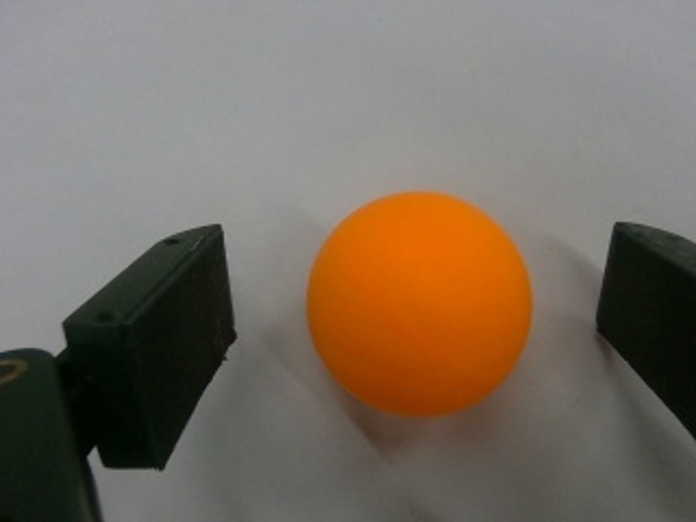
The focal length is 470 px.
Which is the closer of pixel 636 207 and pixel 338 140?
pixel 636 207

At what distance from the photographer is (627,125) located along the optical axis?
0.116 m

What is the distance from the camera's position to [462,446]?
0.096 meters

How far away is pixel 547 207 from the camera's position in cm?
11.2

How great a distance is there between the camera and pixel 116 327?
64 mm

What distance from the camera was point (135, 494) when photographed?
10.3 cm

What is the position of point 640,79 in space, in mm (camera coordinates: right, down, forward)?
(78, -49, 120)

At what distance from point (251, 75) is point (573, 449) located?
128mm

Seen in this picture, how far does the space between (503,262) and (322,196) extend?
2.26 inches

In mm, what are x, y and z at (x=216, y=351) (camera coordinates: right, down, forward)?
(-25, 17, 92)

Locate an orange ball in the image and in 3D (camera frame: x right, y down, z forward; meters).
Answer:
[418,303], at (0.012, 0.007, 0.076)

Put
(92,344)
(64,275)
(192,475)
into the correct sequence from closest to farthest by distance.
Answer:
1. (92,344)
2. (192,475)
3. (64,275)

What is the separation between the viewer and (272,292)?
4.52 inches

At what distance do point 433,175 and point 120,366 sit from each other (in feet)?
0.274

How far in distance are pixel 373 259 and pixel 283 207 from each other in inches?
2.01

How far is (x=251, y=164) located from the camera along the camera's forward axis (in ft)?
0.426

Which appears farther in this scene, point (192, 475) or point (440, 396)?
point (192, 475)

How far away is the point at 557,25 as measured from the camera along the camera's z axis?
0.131 m
